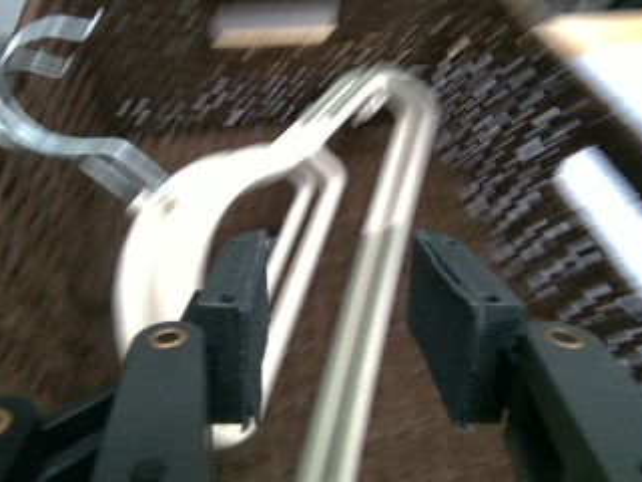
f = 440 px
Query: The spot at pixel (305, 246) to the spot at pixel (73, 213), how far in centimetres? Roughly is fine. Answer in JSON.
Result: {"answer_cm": 13}
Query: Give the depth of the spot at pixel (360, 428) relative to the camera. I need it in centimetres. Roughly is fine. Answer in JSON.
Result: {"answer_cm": 22}
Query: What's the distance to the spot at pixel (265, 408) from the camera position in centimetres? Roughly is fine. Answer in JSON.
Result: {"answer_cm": 22}
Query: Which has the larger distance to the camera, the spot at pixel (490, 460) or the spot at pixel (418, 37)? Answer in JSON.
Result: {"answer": "spot at pixel (418, 37)"}
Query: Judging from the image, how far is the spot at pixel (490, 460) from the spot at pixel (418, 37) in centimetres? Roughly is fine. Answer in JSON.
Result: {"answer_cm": 27}
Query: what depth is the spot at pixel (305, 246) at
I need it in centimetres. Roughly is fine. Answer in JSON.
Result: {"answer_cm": 27}
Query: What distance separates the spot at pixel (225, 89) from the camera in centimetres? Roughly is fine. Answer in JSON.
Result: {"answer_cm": 30}
